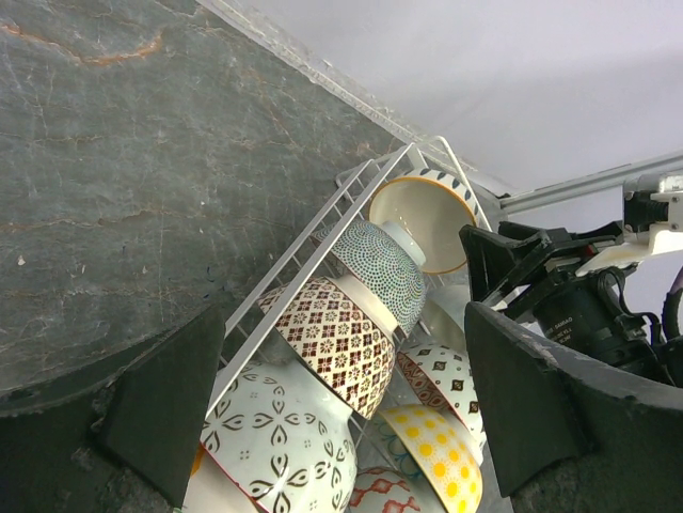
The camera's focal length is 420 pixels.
With respect to the fingers, the yellow dotted bowl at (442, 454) is located on the right.
